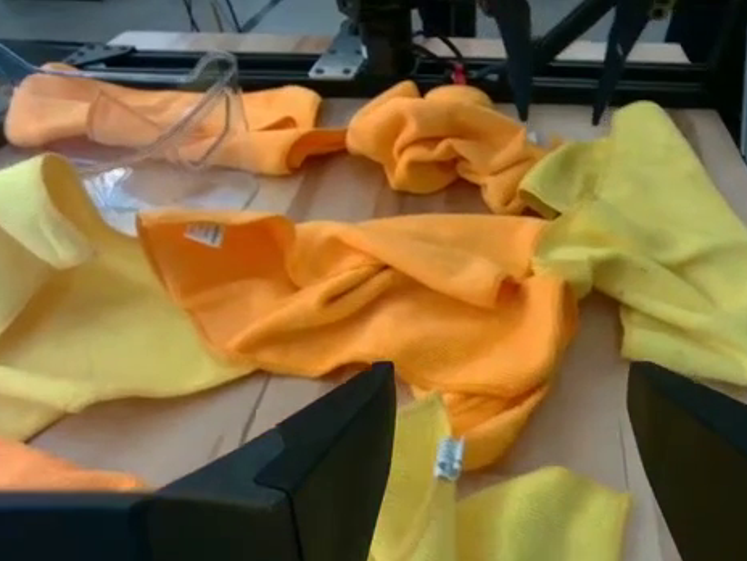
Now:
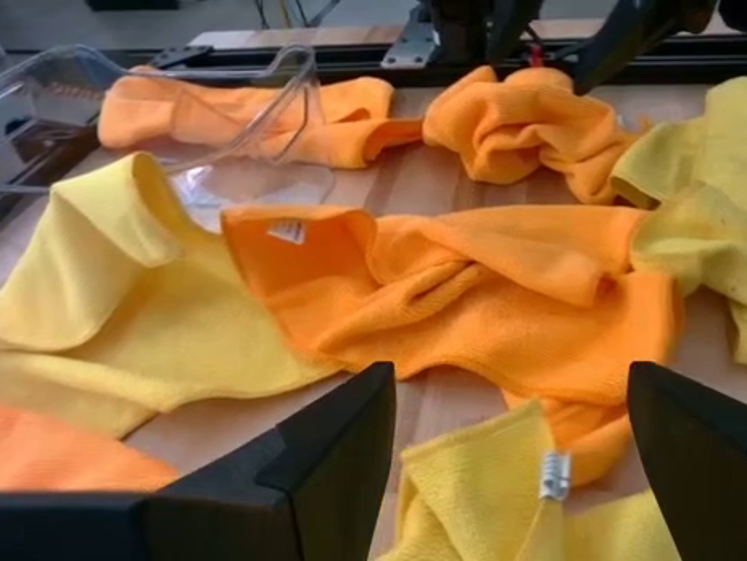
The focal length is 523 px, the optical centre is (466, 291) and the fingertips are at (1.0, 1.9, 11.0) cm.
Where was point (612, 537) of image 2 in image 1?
[499, 514]
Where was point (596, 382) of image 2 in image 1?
[497, 376]
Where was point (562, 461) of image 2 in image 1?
[456, 446]
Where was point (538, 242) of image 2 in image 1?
[449, 249]
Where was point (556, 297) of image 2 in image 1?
[463, 299]
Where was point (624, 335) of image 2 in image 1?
[522, 334]
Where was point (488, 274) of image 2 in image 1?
[401, 278]
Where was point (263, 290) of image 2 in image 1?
[179, 292]
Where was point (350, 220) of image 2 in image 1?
[269, 225]
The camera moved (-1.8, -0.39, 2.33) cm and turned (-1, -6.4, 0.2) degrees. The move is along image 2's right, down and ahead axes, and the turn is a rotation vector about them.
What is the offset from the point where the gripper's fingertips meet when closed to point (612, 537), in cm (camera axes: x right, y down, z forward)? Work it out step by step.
Match in image 1: (499, 514)
Lens distortion: small
Corrected for the turn = (499, 514) rotated by (1, 6.4, -0.2) degrees = (559, 506)
Shift in x = 559 - 612 = -53 px
Pixels from centre = 559 - 466 = 93 px
Depth = (focal length * move right - pixels from centre * move ahead) / shift = (523 * (-1.8) - 93 * 2.33) / (-53) = (-941.4 - 216.69) / (-53) = -1158.09 / (-53) = 21.9 cm
Right of the camera = (x - centre x) * depth / focal length = (612 - 466) * 21.9 / 523 = 6.1 cm
Down from the camera = (y - centre y) * depth / focal length = (537 - 291) * 21.9 / 523 = 10.3 cm
From the fingertips = (right, down, depth) - fingertips = (6.1, 10.3, 21.9) - (1.0, 1.9, 11.0) = (5.1, 8.4, 10.9) cm
Is that point where the fingertips would close? no
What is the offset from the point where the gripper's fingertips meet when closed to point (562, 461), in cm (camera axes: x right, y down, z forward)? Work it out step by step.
Match in image 1: (456, 446)
Lens distortion: small
Corrected for the turn = (456, 446) rotated by (1, 6.4, -0.2) degrees = (515, 437)
Shift in x = 515 - 562 = -47 px
Pixels from centre = 515 - 466 = 49 px
Depth = (focal length * move right - pixels from centre * move ahead) / shift = (523 * (-1.8) - 49 * 2.33) / (-47) = (-941.4 - 114.17) / (-47) = -1055.57 / (-47) = 22.5 cm
Right of the camera = (x - centre x) * depth / focal length = (562 - 466) * 22.5 / 523 = 4.1 cm
Down from the camera = (y - centre y) * depth / focal length = (461 - 291) * 22.5 / 523 = 7.3 cm
From the fingertips = (right, down, depth) - fingertips = (4.1, 7.3, 22.5) - (1.0, 1.9, 11.0) = (3.1, 5.4, 11.5) cm
Is that point where the fingertips would close? no
